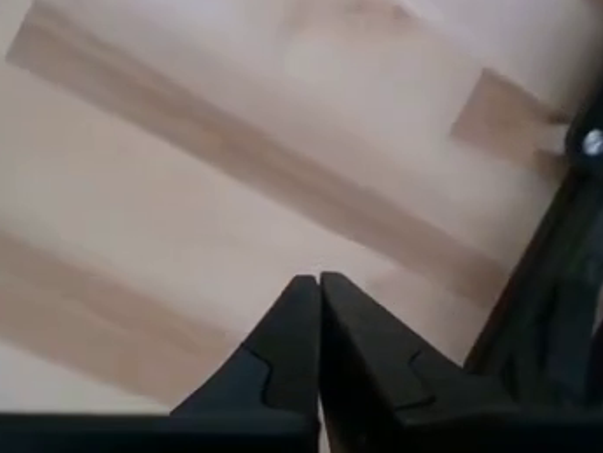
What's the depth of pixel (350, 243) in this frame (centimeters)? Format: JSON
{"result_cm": 22.7}
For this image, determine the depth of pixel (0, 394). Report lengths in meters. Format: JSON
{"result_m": 0.199}
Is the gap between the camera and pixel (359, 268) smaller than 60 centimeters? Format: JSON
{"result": true}
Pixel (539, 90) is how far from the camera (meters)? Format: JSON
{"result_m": 0.237}
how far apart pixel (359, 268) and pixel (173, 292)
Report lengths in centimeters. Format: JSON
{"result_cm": 7.3}
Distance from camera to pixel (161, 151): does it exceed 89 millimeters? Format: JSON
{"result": true}
